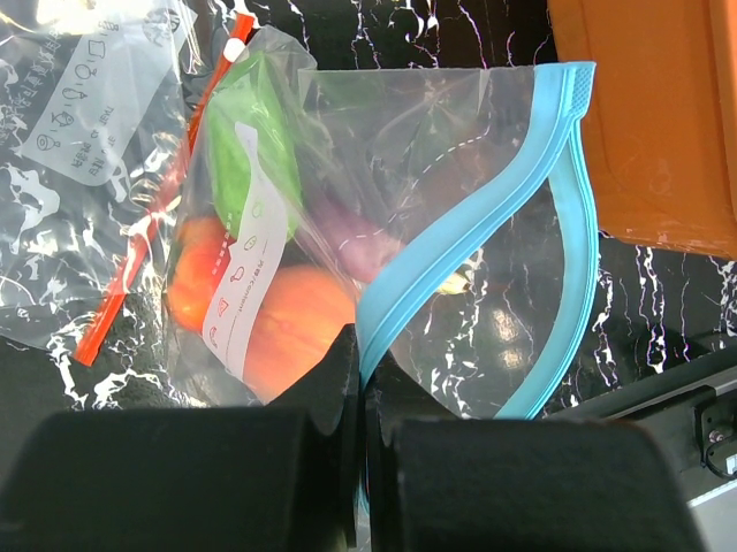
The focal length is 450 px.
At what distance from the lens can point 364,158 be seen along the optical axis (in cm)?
34.8

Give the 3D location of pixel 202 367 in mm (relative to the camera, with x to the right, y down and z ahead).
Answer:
(-125, 65, 333)

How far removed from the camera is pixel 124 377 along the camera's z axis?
1.054ft

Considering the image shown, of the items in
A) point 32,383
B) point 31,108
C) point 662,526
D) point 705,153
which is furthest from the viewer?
point 32,383

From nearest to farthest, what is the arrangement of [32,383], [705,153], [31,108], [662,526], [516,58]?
[662,526]
[705,153]
[31,108]
[32,383]
[516,58]

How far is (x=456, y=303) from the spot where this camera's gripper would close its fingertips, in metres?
0.247

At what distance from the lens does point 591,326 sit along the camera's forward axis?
42.6cm

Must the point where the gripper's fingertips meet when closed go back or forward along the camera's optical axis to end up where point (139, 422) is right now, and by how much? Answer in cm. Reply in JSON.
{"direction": "back", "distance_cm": 11.5}

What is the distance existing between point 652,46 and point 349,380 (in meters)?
0.292

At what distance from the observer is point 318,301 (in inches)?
9.89

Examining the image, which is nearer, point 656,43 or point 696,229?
point 656,43

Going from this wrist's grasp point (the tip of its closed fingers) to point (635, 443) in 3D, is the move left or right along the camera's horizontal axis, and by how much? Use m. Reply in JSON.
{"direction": "right", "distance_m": 0.022}

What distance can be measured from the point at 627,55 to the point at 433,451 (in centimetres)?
34.1

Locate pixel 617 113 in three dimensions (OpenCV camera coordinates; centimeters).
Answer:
(17.3, -11.7, 31.1)

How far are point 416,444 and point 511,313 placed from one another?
386 mm

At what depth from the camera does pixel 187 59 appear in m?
0.301

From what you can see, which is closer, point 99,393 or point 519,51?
point 99,393

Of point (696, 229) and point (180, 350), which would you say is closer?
point (696, 229)

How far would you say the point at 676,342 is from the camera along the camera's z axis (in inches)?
18.00

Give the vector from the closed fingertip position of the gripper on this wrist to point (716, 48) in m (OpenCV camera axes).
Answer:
(0.179, -0.138, 0.078)

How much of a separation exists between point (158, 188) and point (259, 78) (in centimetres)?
10.5

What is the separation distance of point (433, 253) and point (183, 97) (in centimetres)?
27.0

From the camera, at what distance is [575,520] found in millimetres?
30

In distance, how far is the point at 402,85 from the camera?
0.348 m

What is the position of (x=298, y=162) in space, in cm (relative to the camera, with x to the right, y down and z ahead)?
(-5.3, -8.7, 33.3)

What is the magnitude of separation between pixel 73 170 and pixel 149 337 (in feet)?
0.405

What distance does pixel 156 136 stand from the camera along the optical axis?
30.4cm
